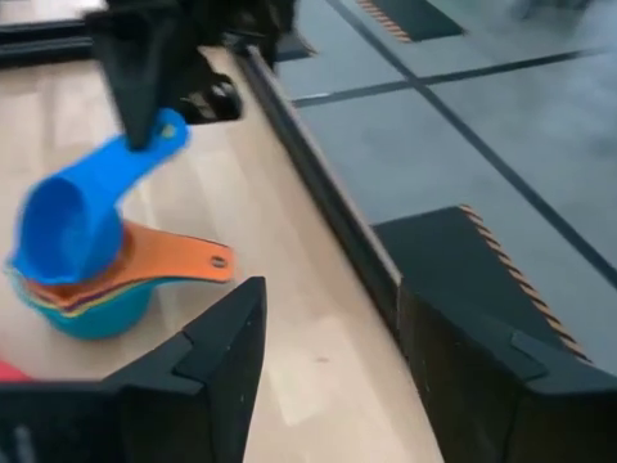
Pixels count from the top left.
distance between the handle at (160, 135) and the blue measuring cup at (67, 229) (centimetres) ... 8.6
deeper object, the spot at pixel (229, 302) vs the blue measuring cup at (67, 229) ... blue measuring cup at (67, 229)
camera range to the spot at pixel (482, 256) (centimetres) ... 148.9
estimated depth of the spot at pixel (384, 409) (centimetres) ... 28.8
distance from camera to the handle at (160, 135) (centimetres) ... 23.2
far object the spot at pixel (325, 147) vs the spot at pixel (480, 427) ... spot at pixel (325, 147)
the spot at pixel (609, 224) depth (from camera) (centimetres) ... 168.3
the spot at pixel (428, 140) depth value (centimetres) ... 190.1
